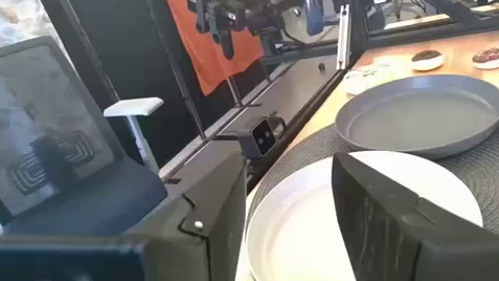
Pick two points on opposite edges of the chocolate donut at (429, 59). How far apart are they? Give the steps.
True size ≈ 5.6 cm
Edges: (411, 60), (444, 60)
Size in pixels = 444 − 411 = 33 px
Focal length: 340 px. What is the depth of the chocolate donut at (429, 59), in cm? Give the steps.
Depth = focal length × true size / size in pixels = 340 × 5.6 / 33 = 57.7 cm
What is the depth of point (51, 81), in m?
1.001
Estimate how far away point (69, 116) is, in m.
1.023
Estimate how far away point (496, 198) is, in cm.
28.7
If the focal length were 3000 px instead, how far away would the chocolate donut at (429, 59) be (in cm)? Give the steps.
Depth = focal length × true size / size in pixels = 3000 × 5.6 / 33 = 509.1 cm
